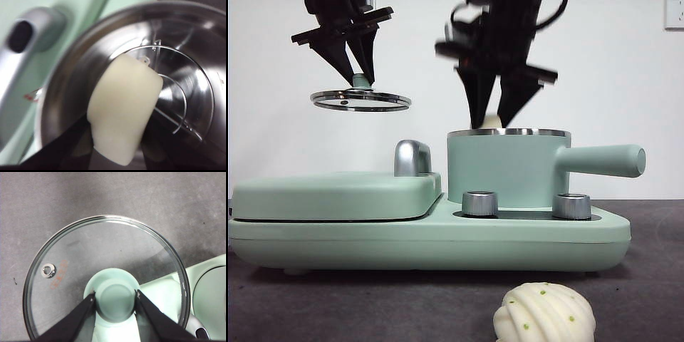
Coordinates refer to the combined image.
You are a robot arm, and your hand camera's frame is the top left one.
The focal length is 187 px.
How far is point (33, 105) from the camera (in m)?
0.18
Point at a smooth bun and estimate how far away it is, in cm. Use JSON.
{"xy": [123, 113], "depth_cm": 9.2}
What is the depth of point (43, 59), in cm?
16.6
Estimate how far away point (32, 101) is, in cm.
17.4
